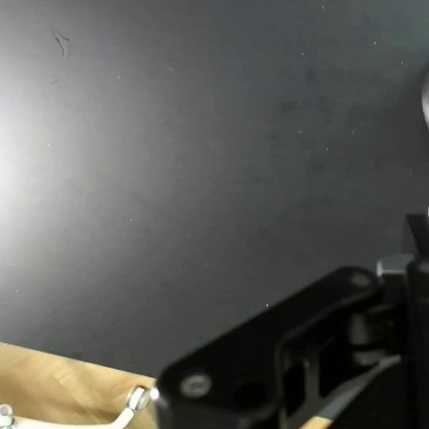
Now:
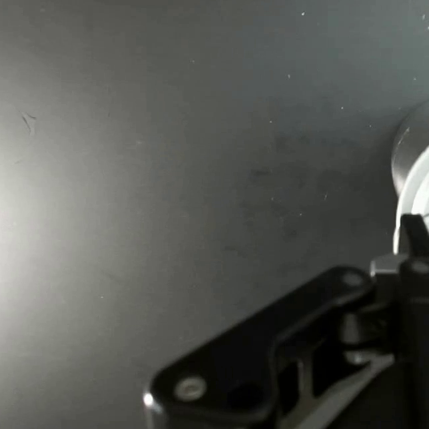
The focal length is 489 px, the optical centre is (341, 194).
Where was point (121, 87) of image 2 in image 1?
[154, 12]
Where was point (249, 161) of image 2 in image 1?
[279, 93]
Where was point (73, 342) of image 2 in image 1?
[104, 261]
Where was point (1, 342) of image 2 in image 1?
[36, 258]
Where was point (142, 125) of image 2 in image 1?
[174, 52]
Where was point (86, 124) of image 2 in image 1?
[119, 48]
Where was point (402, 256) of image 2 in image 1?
on the gripper
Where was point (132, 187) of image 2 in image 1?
[162, 114]
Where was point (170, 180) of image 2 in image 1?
[201, 109]
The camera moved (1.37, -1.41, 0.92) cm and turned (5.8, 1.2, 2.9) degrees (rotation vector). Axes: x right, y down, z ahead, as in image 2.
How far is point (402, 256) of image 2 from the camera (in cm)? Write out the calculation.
In image 1: it moves with the camera, so can't triangulate
Estimated depth ≈ 14.4 cm
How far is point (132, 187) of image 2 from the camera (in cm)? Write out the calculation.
In image 1: (162, 114)
Lens distortion: small
With the camera's turn undone = (162, 114) rotated by (-5.8, -1.2, -2.9) degrees = (150, 173)
Shift in x = 150 - 132 = 18 px
Pixels from centre = 150 - 341 = -191 px
Depth = (focal length * move right - pixels from centre * move ahead) / shift = (489 * 1.37 - (-191) * 0.92) / 18 = (669.93 - (-175.72)) / 18 = 845.65 / 18 = 47.0 cm
